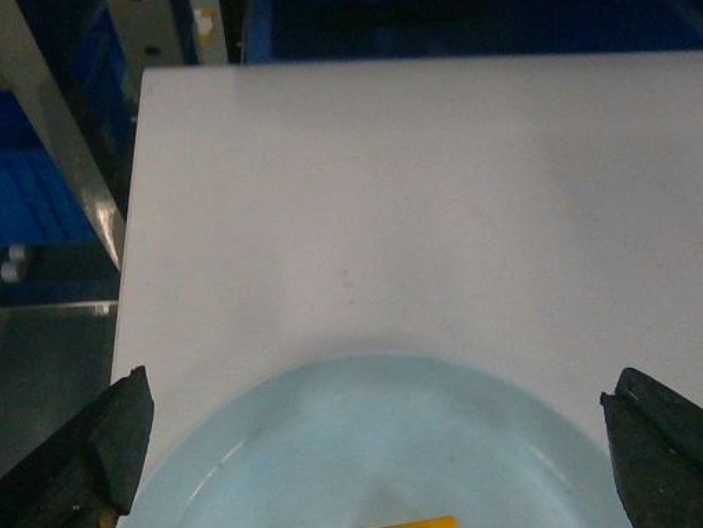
**Checking: how far is point (32,255) from my camera right now? (Unit: cm)**
76 cm.

**Please tell me the depth of point (438,275) as seen from the camera. (Unit: cm)**
24 cm.

**Relative to the camera, is point (380,360) farther off than point (613,329)?**
Nope.

**Quick one: depth of point (111,173)? (Unit: cm)**
52 cm.

